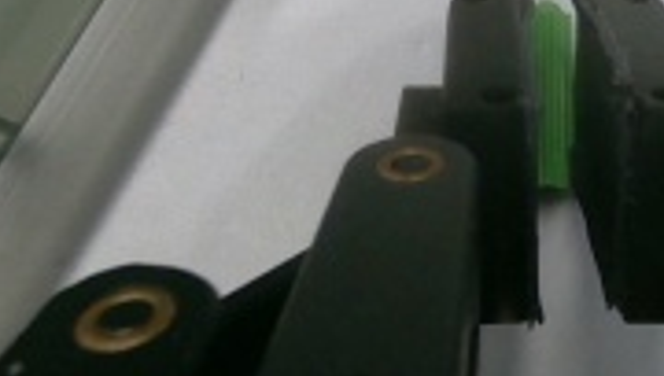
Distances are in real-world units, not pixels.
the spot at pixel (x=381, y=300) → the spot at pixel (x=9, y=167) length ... 7 centimeters
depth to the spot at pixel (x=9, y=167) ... 11 centimeters
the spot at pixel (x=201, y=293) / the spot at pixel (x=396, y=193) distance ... 2 centimeters
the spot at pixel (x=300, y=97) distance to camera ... 11 centimeters
